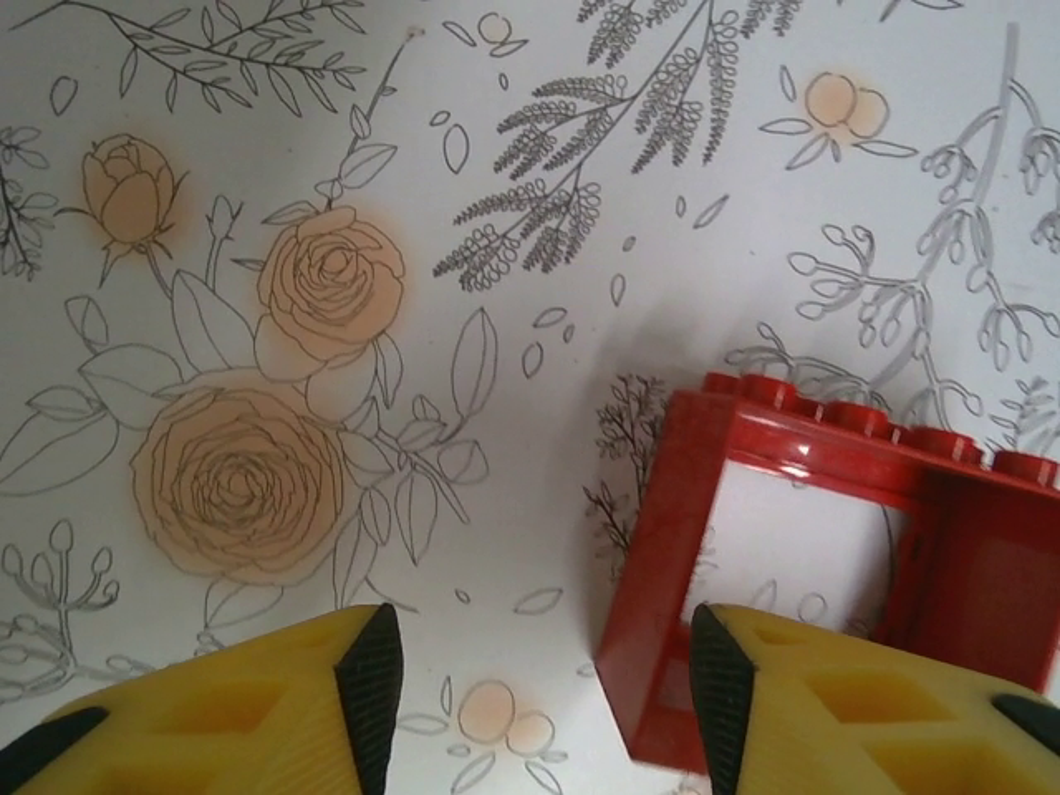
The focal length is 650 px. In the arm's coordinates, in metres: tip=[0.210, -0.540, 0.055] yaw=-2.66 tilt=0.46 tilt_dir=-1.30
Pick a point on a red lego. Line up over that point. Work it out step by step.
Red lego: at (973, 603)
Where the gripper would land: (529, 573)
Gap right in the image ≈ 0.081 m
Gap up in the image ≈ -0.004 m
Image right, in the arm's axes = (cos(yaw), sin(yaw)) = (cos(-2.66), sin(-2.66)) = (-0.886, -0.463)
Image up, in the arm's axes = (-sin(yaw), cos(yaw)) = (0.463, -0.886)
Move = gap right · image right + gap up · image up = 0.081 · (-0.886, -0.463) + (-0.004) · (0.463, -0.886) = (-0.074, -0.034) m
Target = tip + move = (0.210, -0.540) + (-0.074, -0.034) = (0.136, -0.574) m
Distance to move = √((-0.074)² + (-0.034)²) = 0.081 m
Lined up already (within 0.02 m)? 0.081 ≥ 0.02, so no
